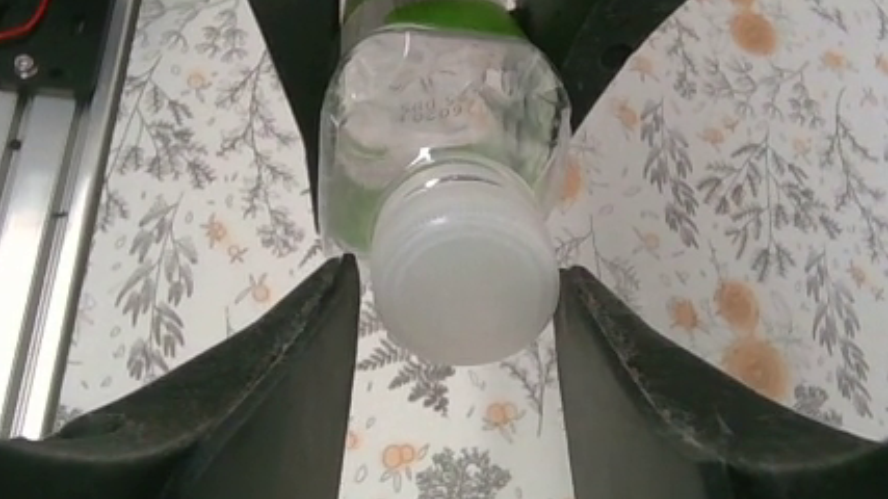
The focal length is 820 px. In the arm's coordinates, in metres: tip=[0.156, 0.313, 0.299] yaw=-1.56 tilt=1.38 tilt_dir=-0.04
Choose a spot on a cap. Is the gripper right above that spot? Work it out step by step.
Cap: pixel (460, 275)
Spot straight below the gripper: (454, 282)
Error right in the picture ≈ -0.002 m
Error up in the picture ≈ -0.003 m
Picture right, in the arm's axes = (cos(yaw), sin(yaw)) = (cos(-1.56), sin(-1.56)) = (0.011, -1.000)
Picture up, in the arm's axes = (-sin(yaw), cos(yaw)) = (1.000, 0.011)
Move = error right * picture right + error up * picture up = -0.002 * (0.011, -1.000) + (-0.003) * (1.000, 0.011) = (-0.003, 0.002) m
Goal = tip + move = (0.156, 0.313) + (-0.003, 0.002) = (0.153, 0.315) m
Distance to move = sqrt((-0.003)^2 + 0.002^2) = 0.004 m
Lined up (within 0.02 m)? 0.004 < 0.02, so yes
